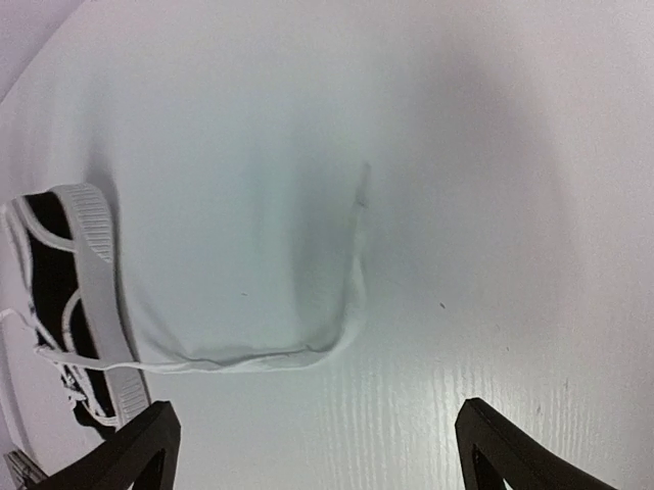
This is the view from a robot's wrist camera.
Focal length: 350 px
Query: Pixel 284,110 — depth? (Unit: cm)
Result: 19.0 centimeters
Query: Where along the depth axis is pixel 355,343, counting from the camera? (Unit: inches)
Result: 6.8 inches
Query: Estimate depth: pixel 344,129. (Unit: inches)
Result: 6.9 inches
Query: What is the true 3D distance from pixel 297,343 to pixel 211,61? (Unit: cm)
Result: 19.5 centimeters
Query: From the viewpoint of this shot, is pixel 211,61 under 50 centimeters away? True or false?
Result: true
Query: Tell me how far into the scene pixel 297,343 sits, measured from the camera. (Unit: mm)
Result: 187 millimeters
